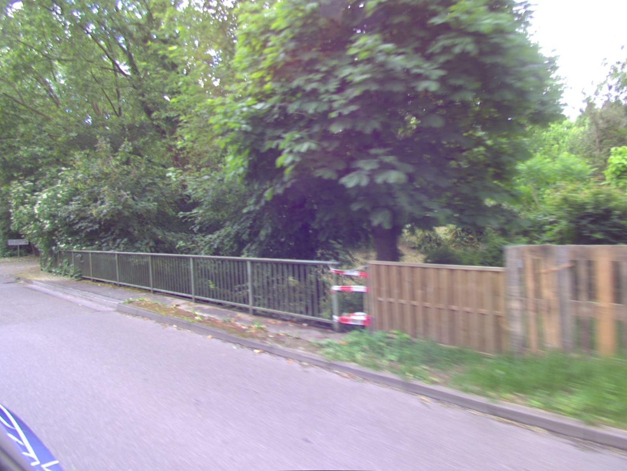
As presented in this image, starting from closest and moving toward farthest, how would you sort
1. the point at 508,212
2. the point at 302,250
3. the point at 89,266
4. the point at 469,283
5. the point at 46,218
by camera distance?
the point at 469,283 < the point at 508,212 < the point at 302,250 < the point at 89,266 < the point at 46,218

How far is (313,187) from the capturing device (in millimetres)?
6350

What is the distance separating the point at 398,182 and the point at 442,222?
3.42 feet

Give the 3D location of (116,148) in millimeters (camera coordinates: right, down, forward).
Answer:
(-7896, -3385, 16077)

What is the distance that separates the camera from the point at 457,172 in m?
5.51

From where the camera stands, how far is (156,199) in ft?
44.7

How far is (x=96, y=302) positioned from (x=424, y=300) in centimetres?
1191

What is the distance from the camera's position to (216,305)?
16737mm

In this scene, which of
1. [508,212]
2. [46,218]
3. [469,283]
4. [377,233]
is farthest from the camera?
[46,218]

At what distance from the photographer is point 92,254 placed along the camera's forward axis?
1260cm

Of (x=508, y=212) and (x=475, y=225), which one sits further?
(x=508, y=212)

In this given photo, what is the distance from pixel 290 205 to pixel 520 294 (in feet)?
20.8

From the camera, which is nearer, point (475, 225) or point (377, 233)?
point (475, 225)

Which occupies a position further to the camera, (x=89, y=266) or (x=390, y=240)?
(x=89, y=266)

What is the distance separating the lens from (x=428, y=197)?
5.09 m

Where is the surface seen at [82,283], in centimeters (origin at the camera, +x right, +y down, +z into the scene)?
(-758, 153, 1318)

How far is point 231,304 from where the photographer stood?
16929 millimetres

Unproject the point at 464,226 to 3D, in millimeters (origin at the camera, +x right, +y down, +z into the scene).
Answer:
(2179, -123, 5515)

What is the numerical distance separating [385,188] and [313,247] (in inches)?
170

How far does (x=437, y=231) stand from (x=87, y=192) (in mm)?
12452

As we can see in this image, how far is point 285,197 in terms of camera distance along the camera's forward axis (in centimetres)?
816

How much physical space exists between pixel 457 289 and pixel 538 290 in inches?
33.0

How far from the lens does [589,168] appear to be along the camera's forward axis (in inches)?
389
